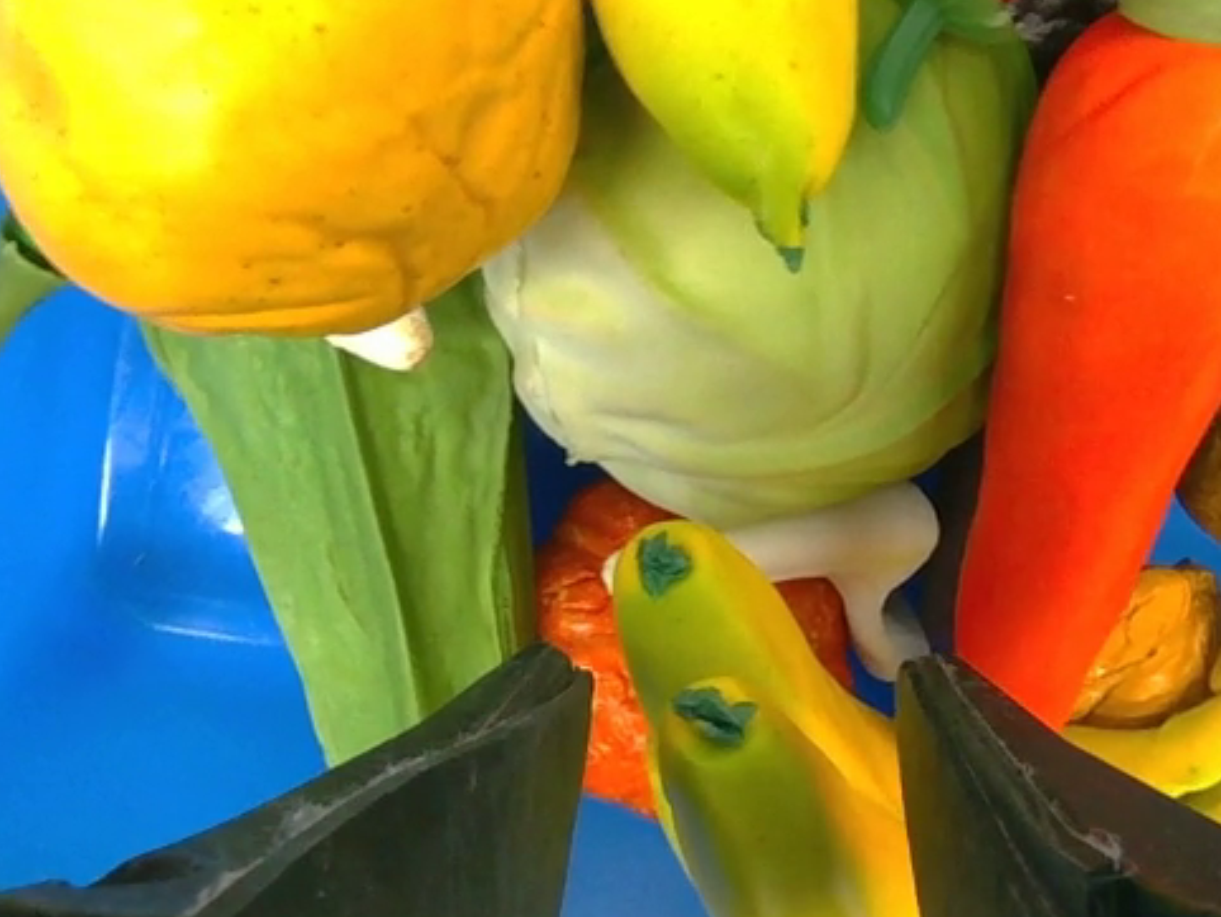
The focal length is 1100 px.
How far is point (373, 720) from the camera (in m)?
0.192
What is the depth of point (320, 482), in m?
0.183
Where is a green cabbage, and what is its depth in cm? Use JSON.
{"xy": [761, 388], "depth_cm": 15.3}
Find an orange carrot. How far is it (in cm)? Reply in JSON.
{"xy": [1194, 138], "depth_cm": 13.2}
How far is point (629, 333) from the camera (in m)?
0.150
